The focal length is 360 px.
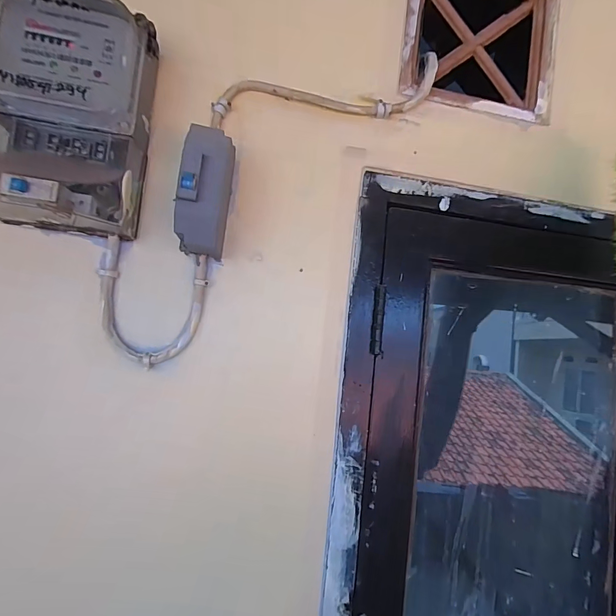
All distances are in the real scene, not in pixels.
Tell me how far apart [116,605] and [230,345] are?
432mm

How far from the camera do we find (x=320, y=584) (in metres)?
0.395

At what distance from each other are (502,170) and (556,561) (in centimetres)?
50.4

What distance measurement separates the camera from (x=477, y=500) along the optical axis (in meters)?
0.433

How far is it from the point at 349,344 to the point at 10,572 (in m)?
0.458

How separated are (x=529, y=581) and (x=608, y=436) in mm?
212

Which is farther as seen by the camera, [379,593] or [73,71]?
[379,593]

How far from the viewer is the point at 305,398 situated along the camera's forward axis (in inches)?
16.49

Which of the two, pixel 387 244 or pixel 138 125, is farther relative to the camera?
pixel 387 244

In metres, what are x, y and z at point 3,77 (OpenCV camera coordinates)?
(-0.265, -0.200, 0.337)

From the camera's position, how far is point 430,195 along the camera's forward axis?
455mm

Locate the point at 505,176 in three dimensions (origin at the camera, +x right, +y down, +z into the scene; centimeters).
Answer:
(25.8, -16.9, 46.8)

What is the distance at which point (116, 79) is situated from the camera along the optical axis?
1.154ft

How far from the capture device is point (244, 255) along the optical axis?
0.416 metres

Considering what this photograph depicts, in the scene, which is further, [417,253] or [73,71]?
[417,253]

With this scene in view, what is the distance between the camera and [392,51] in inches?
17.82

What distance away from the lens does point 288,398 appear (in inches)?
16.50

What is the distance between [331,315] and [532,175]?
1.092 ft

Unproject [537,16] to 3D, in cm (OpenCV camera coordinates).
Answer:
(31.4, -39.6, 49.8)

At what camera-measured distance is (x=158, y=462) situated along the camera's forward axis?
55.6 centimetres

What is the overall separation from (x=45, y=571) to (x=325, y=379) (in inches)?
16.25
